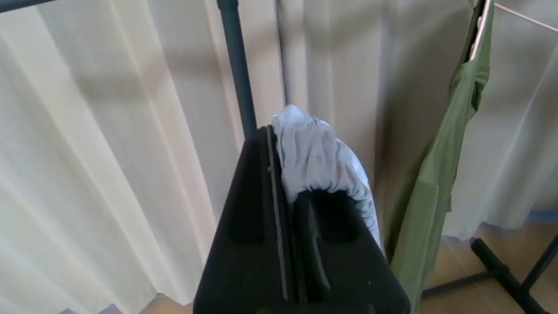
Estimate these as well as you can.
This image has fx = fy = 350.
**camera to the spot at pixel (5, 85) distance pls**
~589 mm

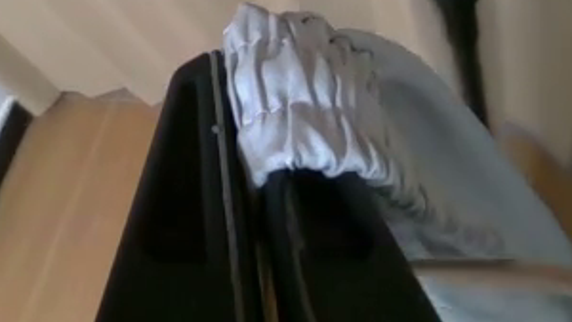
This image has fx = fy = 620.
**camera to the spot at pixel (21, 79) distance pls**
~1581 mm

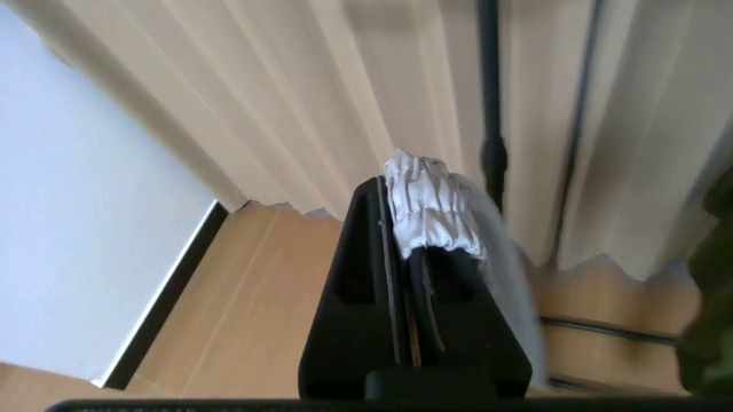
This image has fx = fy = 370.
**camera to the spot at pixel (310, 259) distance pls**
~1490 mm

